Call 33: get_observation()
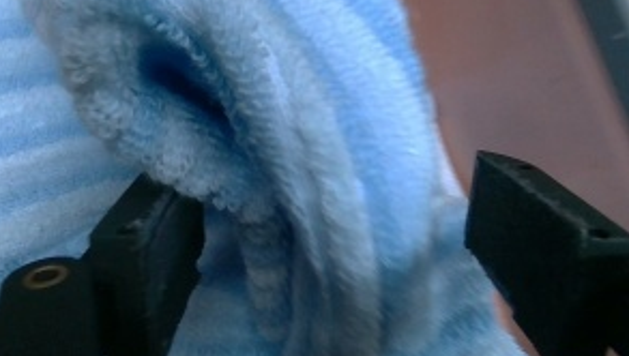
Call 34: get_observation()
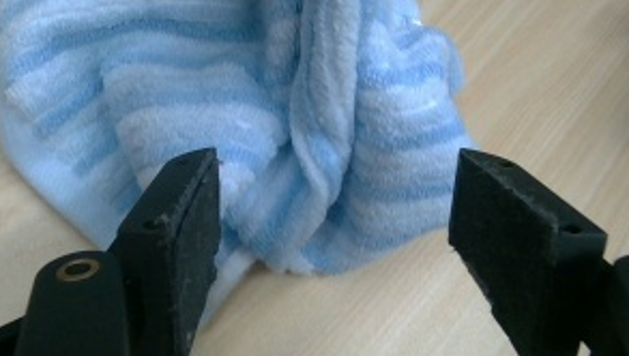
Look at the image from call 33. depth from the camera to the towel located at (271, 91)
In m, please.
Roughly 0.076 m
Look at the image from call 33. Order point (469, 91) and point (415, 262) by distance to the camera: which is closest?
Point (415, 262)
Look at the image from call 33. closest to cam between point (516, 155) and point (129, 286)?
Point (129, 286)
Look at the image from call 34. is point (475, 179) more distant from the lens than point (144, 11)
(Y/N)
N
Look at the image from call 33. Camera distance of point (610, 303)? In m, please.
Roughly 0.073 m
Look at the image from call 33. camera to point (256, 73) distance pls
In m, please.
Roughly 0.075 m
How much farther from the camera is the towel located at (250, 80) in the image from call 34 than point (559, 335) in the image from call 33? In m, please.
0.066 m
